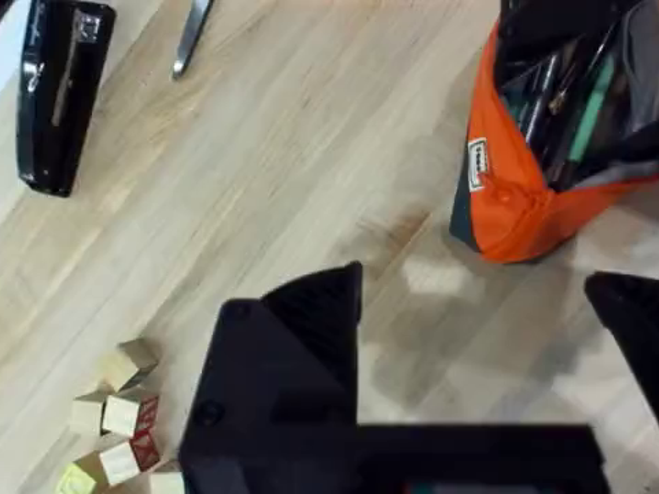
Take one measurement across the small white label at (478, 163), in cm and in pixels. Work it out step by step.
Real size: about 3.6 cm
Edges: (478, 139), (478, 190)
Size in pixels = 190 - 139 = 51 px
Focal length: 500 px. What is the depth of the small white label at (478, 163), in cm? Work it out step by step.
Depth = focal length * real size / size in pixels = 500 * 3.6 / 51 = 35.3 cm
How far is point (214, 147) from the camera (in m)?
0.454
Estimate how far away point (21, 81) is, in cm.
43.7
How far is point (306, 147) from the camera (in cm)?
43.8
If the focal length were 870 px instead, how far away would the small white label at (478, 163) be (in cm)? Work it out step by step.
Depth = focal length * real size / size in pixels = 870 * 3.6 / 51 = 61.4 cm
